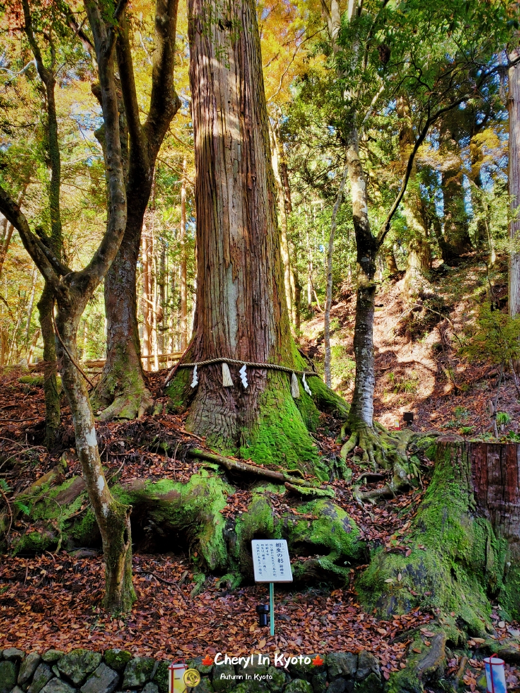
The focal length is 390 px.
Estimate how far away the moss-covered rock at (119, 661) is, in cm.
244.1
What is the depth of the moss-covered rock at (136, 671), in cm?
241.2
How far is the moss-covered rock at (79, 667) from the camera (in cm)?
241.2
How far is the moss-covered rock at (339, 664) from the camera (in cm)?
242.4
